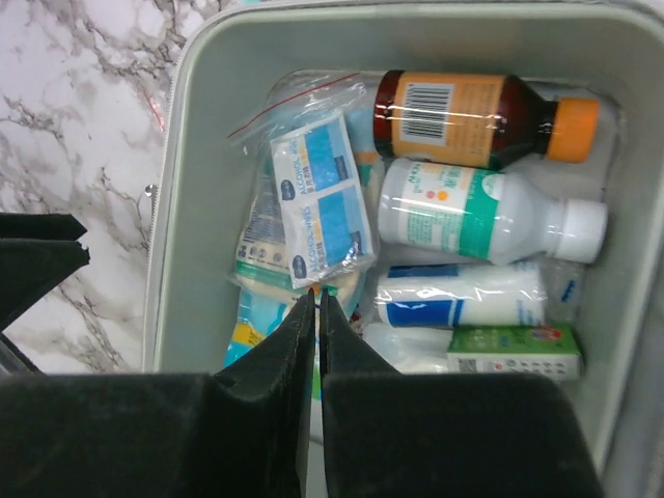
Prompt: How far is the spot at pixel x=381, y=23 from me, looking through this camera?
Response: approx. 0.174 meters

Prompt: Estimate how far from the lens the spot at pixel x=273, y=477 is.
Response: approx. 0.065 meters

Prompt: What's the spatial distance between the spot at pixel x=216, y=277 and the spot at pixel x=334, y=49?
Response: approx. 0.151 meters

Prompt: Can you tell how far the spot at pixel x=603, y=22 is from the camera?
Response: approx. 0.142 meters

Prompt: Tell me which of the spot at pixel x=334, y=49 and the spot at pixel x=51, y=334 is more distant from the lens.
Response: the spot at pixel x=51, y=334

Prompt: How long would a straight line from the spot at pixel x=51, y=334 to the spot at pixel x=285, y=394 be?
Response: approx. 0.428 meters

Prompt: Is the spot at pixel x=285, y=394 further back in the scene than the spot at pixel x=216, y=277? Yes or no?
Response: no

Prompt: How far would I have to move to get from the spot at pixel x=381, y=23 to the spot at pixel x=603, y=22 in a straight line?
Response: approx. 0.083 meters

